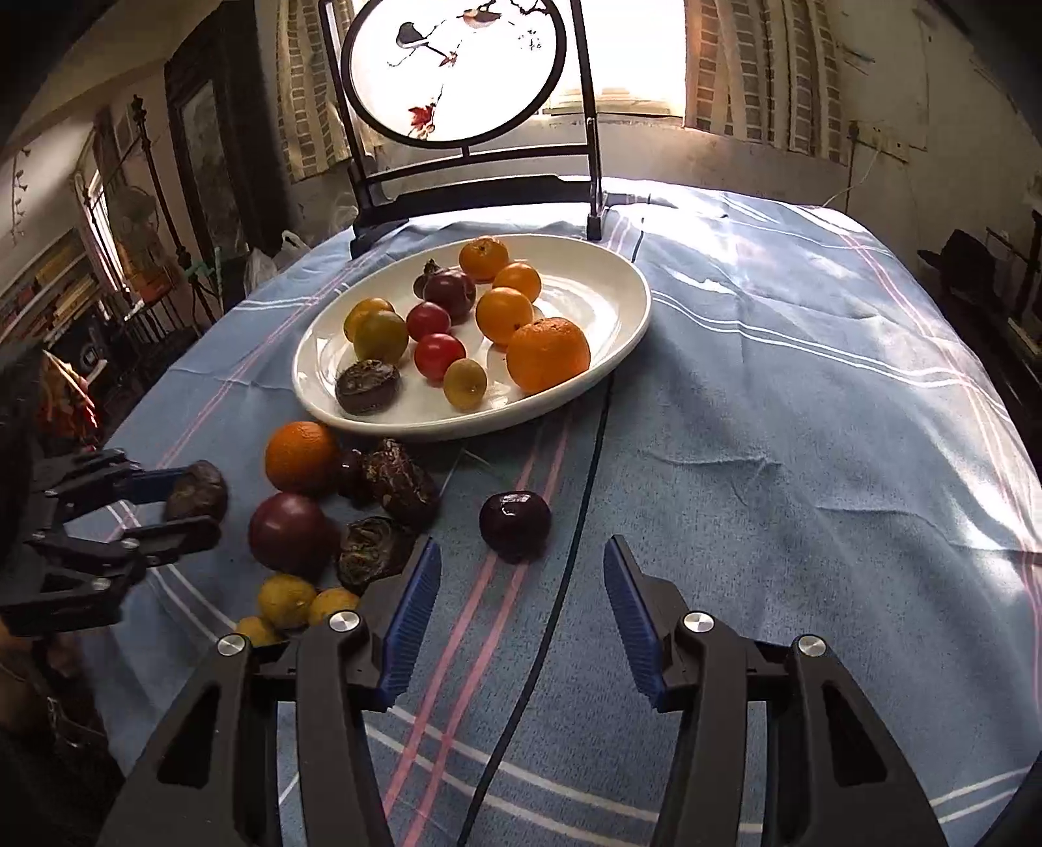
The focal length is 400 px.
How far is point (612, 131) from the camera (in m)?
0.860
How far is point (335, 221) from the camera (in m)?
1.060
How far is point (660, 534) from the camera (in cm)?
16.2
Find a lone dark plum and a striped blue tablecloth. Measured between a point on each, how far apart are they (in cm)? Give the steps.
Lone dark plum: at (514, 524), depth ≈ 15.7 cm
Striped blue tablecloth: at (813, 423), depth ≈ 19.1 cm
Gap in the image plane ≈ 18.0 cm
Depth gap = 19.1 − 15.7 = 3.4 cm
Distance = √(gap in the image plane² + depth gap²) = √(18.0² + 3.4²) = 18.3 cm
